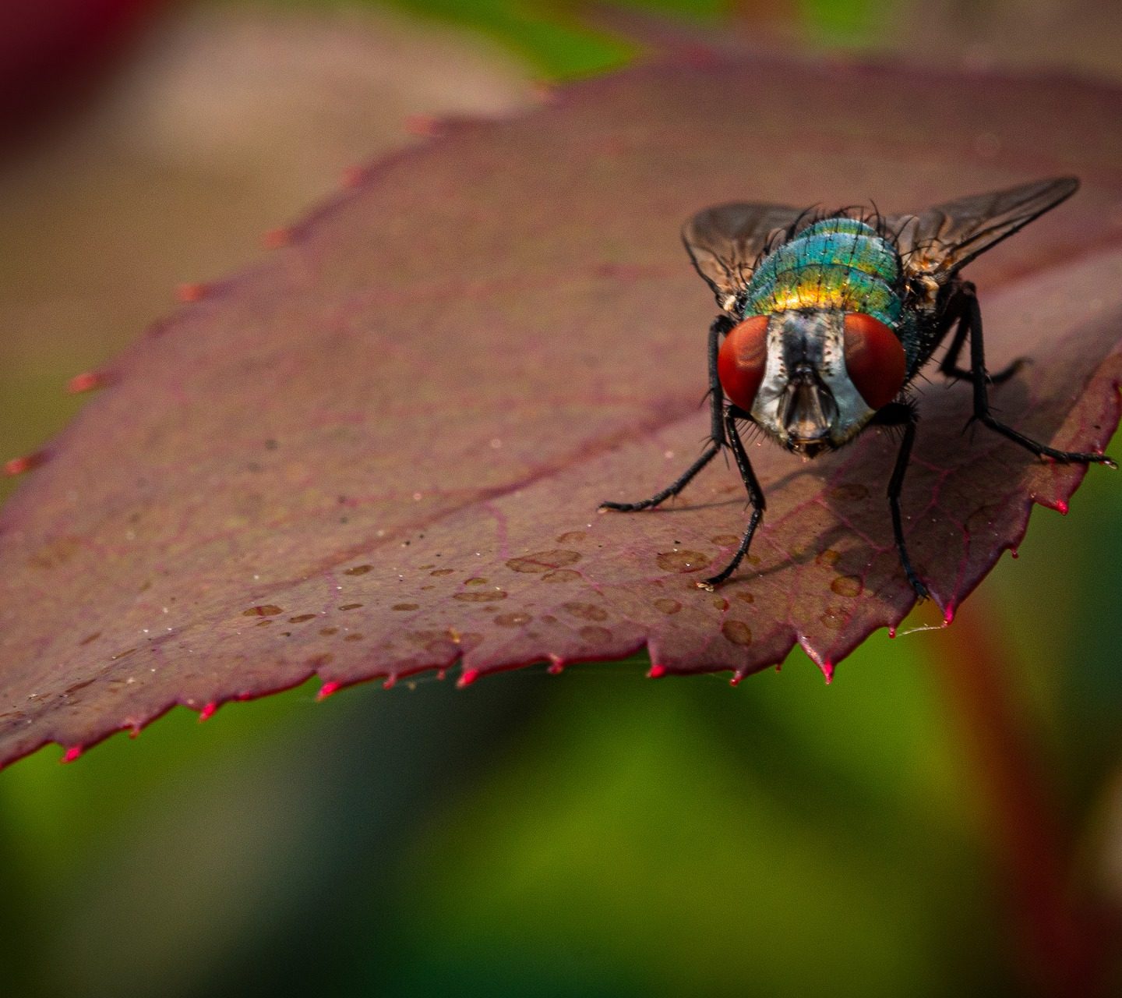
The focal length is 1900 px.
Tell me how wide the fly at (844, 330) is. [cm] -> 0.8
